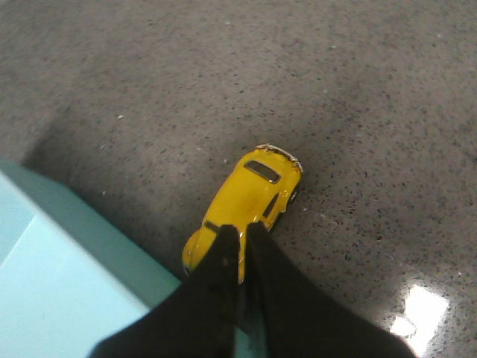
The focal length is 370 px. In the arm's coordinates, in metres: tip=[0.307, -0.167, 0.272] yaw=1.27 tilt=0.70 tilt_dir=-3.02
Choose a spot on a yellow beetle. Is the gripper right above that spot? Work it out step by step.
Yellow beetle: at (258, 190)
Going straight down, the gripper lands at: (302, 268)
Error right in the image ≈ -0.023 m
Error up in the image ≈ 0.050 m
Image right, in the arm's axes = (cos(yaw), sin(yaw)) = (cos(1.27), sin(1.27)) = (0.296, 0.955)
Image up, in the arm's axes = (-sin(yaw), cos(yaw)) = (-0.955, 0.296)
Move = error right × image right + error up × image up = -0.023 × (0.296, 0.955) + 0.050 × (-0.955, 0.296) = (-0.055, -0.007) m
Goal = tip + move = (0.307, -0.167) + (-0.055, -0.007) = (0.252, -0.174) m
Length of the move = √((-0.055)² + (-0.007)²) = 0.055 m
Lined up (within 0.02 m)? 0.055 ≥ 0.02, so no
